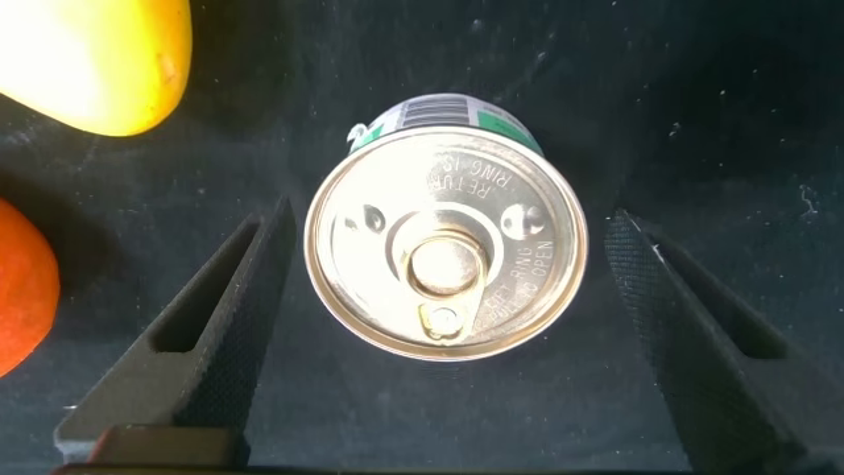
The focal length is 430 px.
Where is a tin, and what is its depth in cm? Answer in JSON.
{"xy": [446, 239], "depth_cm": 9.2}
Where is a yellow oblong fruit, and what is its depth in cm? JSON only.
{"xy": [95, 53], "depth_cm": 8.0}
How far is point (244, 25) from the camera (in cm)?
10.5
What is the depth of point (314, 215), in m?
0.097
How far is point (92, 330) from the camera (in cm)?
16.9
